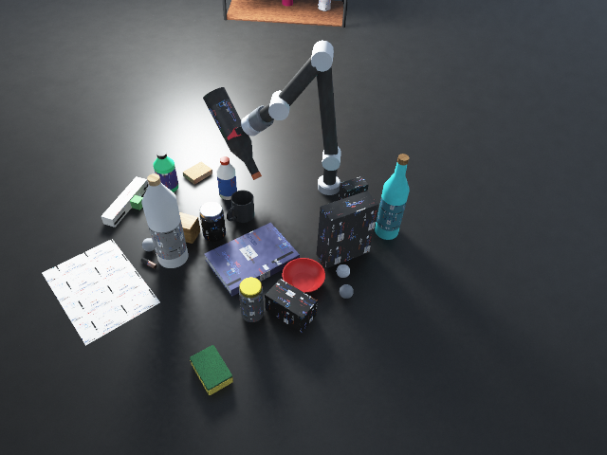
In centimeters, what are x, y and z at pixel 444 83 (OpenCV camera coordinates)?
(63.5, -64.8, 220.4)

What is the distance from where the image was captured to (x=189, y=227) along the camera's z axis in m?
1.467

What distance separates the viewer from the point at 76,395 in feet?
3.853

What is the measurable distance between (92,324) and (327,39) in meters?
1.790

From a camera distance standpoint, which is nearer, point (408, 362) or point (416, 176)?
point (408, 362)

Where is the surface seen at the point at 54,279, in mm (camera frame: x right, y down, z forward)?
(-701, 146, 1402)

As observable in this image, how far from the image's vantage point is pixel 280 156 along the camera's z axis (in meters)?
1.809

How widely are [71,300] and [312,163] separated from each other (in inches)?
35.63

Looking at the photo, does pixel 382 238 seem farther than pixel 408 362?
Yes

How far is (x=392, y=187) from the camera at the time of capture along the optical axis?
1406 millimetres

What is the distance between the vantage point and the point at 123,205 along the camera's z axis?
156.2 cm

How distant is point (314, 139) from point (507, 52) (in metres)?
1.241

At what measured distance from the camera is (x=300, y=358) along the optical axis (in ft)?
4.123

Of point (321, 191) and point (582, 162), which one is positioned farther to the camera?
point (582, 162)

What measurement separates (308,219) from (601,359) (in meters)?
0.912

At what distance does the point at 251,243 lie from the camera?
4.853 feet

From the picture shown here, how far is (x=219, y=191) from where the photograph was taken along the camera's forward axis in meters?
1.632
